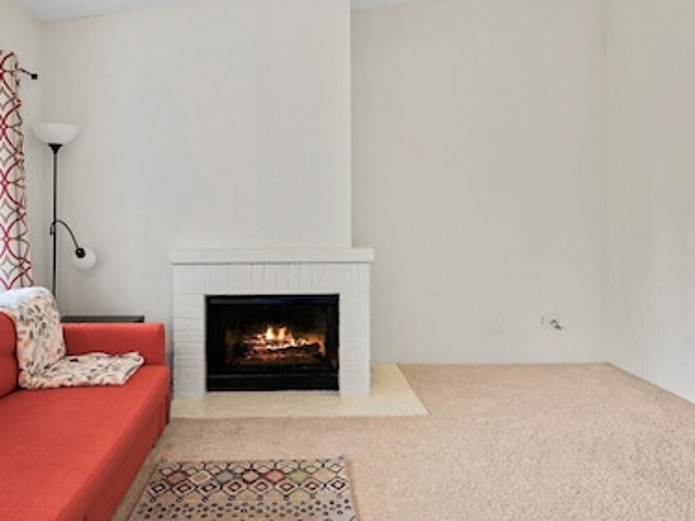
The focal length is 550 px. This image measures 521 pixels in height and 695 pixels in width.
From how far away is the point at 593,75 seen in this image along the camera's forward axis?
449cm

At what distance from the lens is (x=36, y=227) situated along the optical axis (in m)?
3.56

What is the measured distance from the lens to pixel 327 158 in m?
3.72

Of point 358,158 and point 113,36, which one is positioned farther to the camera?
point 358,158

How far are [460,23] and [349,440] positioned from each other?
3.30 m

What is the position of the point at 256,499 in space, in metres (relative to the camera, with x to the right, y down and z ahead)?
(-0.39, 0.99, 2.33)

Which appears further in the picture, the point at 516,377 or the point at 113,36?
the point at 516,377

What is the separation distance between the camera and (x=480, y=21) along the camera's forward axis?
439cm

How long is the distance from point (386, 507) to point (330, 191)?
6.77 ft

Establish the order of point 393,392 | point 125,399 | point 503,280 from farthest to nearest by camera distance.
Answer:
point 503,280
point 393,392
point 125,399

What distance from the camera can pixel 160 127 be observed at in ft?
11.9

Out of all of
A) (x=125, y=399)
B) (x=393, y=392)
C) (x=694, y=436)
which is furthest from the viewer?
(x=393, y=392)

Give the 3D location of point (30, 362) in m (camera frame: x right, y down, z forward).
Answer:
(-1.46, 0.47, 2.44)

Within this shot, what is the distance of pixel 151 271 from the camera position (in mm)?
3698

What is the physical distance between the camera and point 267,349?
380cm

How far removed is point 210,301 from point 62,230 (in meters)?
1.16

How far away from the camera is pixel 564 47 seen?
4449 millimetres

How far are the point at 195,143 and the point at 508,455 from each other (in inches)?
105

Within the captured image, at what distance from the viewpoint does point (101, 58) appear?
3.54m

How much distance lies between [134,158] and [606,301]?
3821mm

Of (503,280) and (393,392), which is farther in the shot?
(503,280)

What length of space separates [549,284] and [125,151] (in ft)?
11.3

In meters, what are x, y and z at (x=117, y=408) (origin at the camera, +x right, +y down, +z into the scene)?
(-0.95, 0.60, 2.22)
